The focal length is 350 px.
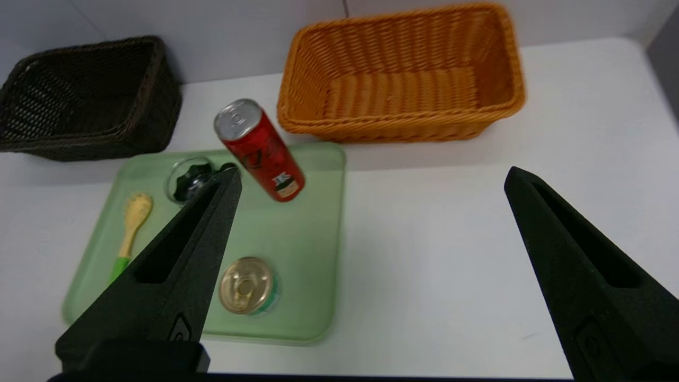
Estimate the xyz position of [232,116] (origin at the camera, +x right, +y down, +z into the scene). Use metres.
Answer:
(-0.113, -0.079, 0.352)

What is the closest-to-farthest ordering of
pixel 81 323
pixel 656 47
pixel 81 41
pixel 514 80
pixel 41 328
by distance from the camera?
pixel 81 323, pixel 514 80, pixel 41 328, pixel 656 47, pixel 81 41

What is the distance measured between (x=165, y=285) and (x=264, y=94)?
0.545 metres

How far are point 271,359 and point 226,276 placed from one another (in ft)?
0.345

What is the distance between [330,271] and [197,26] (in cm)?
42.5

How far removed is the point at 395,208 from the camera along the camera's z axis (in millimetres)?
432

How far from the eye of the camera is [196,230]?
8.7 centimetres

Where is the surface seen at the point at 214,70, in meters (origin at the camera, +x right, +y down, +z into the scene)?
(-0.227, -0.216, 0.606)

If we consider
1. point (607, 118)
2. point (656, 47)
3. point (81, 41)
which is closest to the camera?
point (607, 118)

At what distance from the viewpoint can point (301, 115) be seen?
46.3 centimetres

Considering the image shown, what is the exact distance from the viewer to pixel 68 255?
1.656ft

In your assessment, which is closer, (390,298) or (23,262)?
(390,298)

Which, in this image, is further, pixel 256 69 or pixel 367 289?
pixel 256 69

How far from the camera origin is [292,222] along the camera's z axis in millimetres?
452

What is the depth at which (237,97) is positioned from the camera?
589mm

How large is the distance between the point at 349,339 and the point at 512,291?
18.0cm

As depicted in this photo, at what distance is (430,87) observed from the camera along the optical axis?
0.500 metres

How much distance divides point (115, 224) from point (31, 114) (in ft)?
0.923

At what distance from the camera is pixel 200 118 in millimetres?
581

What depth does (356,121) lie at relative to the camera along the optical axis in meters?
0.396

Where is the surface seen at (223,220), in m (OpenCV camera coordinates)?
(-0.035, 0.008, 0.102)

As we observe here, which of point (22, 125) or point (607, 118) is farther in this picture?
point (22, 125)

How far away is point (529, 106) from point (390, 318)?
1.090ft
